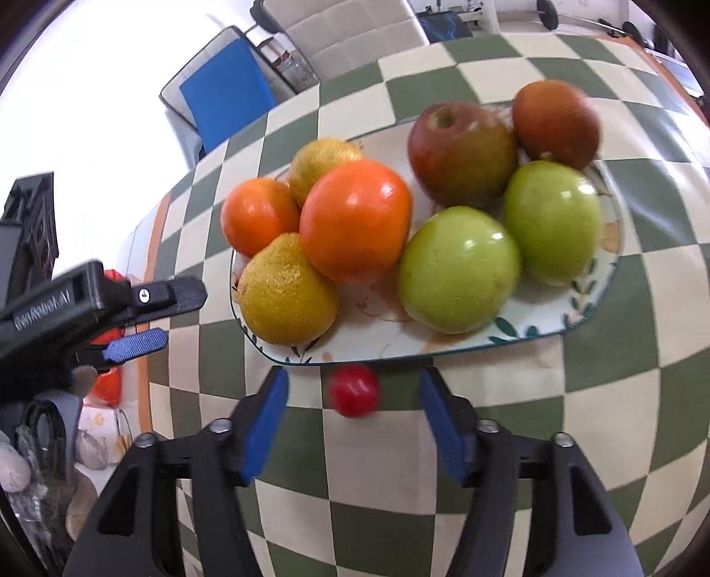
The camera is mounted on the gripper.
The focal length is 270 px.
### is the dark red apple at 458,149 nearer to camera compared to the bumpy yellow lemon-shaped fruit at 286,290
Yes.

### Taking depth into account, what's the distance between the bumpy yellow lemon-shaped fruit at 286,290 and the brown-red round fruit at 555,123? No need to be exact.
A string stretched from the bumpy yellow lemon-shaped fruit at 286,290 to the brown-red round fruit at 555,123 would measure 6 inches.

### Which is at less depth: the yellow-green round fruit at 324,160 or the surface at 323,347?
Between the yellow-green round fruit at 324,160 and the surface at 323,347, the one closer to the camera is the yellow-green round fruit at 324,160.

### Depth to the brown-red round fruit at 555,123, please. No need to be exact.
The brown-red round fruit at 555,123 is at a depth of 3 inches.

